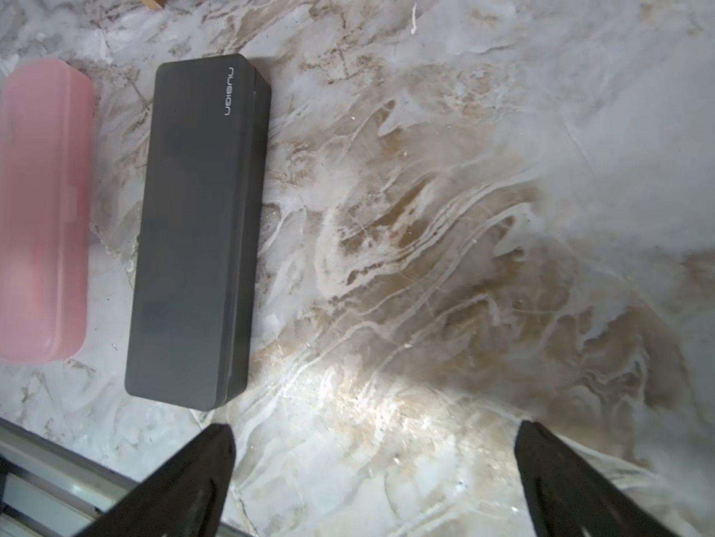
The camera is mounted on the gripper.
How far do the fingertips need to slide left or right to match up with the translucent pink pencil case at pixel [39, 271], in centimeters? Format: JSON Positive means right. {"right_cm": -24.8}
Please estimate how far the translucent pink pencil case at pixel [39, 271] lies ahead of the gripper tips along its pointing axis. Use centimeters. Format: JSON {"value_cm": 13.0}
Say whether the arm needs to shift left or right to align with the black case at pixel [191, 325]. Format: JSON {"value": "left"}
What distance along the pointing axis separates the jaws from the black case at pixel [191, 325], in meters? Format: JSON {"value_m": 0.082}
